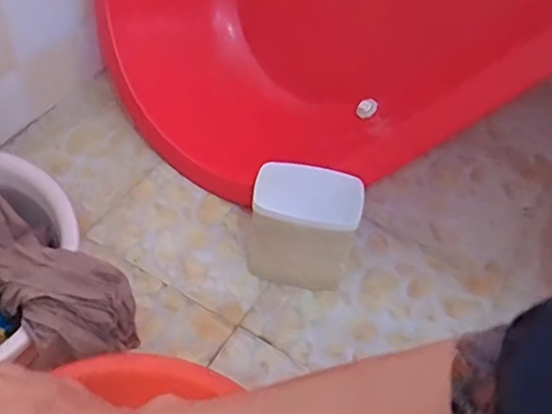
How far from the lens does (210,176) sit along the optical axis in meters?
1.044

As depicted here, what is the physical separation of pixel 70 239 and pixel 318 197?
33.7cm

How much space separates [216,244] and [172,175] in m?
0.169

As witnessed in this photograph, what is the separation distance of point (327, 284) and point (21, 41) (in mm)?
622

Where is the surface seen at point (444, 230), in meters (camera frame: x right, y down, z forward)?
(0.273, 0.038, 1.055)

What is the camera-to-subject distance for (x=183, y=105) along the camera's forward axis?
1034mm

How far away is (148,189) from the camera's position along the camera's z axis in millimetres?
1032

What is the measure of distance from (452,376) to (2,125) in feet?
3.057

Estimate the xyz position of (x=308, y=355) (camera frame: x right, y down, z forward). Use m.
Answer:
(0.042, 0.199, 0.843)

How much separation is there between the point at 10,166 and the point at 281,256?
0.410 metres

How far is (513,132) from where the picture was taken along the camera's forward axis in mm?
1155

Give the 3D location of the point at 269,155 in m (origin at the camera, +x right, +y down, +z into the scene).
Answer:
(-0.013, -0.090, 1.080)

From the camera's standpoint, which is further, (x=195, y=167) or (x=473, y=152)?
(x=473, y=152)

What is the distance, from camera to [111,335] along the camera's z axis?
71.1cm

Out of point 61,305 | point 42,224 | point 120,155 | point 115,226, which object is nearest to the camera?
point 61,305

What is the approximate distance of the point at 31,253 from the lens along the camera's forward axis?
2.340 feet

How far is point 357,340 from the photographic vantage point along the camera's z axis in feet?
2.833

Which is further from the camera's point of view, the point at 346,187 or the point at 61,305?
the point at 346,187

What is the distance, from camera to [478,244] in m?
1.031

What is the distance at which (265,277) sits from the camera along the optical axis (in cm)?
94.0

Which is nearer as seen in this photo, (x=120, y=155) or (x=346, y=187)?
(x=346, y=187)

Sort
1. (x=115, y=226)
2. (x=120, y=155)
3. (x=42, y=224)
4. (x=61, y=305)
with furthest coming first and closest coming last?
(x=120, y=155), (x=115, y=226), (x=42, y=224), (x=61, y=305)

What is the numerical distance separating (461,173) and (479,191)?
0.050m
